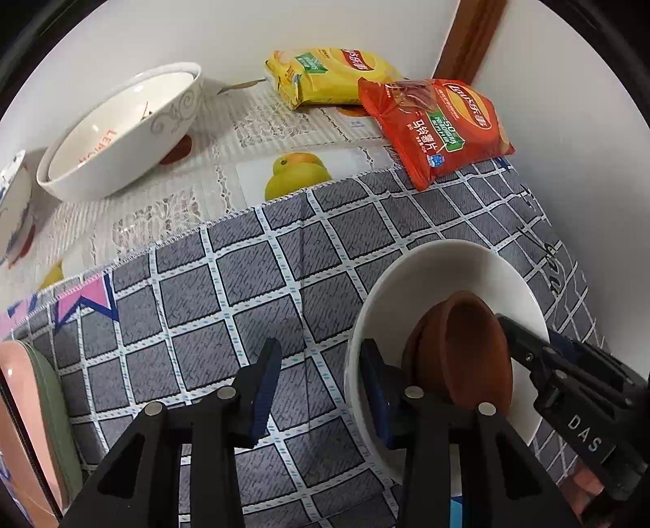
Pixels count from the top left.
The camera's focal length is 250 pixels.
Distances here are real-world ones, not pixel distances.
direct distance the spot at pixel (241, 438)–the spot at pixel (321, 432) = 0.078 meters
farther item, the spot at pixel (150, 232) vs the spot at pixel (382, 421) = the spot at pixel (150, 232)
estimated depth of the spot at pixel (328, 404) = 0.128 meters
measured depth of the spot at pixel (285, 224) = 0.163 meters
